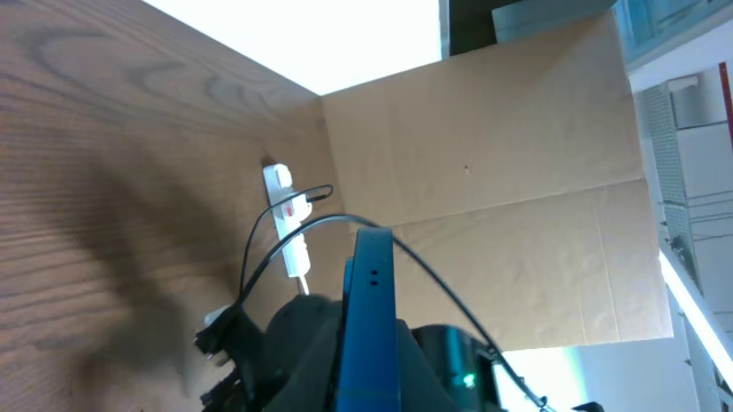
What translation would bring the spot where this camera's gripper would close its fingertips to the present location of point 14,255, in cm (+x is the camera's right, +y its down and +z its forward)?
(-26.1, 0.2, 17.6)

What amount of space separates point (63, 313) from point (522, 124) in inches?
37.82

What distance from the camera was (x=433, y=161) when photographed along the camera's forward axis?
3.331 feet

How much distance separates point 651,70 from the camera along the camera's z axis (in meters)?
2.776

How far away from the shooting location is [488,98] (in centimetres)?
96.4

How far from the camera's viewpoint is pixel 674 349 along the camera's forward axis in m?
3.163

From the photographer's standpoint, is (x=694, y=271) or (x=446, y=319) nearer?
(x=446, y=319)

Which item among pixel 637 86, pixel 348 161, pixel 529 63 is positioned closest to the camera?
pixel 529 63

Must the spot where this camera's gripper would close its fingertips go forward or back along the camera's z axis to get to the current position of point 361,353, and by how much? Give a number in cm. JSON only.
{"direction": "back", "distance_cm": 2.1}

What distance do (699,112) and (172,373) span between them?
3.878m

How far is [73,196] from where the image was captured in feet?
1.058

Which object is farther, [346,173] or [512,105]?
[346,173]

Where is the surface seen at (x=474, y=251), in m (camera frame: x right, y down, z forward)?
(0.285, 0.121, 1.009)

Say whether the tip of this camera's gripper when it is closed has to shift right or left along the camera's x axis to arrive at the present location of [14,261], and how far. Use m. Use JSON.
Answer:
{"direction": "left", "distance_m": 0.260}

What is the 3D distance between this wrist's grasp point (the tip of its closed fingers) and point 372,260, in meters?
0.021

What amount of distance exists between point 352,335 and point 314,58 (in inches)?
31.62

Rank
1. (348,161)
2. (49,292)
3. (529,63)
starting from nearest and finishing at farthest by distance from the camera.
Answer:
(49,292), (529,63), (348,161)

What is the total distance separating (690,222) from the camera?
2.906m

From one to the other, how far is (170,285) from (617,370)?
404.4 centimetres

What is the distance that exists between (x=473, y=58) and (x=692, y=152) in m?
2.971

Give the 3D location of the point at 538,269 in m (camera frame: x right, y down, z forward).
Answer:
(0.445, 0.165, 0.974)

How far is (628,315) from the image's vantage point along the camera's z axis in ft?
3.051

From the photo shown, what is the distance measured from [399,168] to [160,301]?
74.4cm

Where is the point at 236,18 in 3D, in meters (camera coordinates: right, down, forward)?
(-0.200, -0.282, 0.554)

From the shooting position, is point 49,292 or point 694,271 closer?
point 49,292

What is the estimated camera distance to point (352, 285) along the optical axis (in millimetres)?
94

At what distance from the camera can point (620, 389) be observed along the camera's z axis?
3.319m
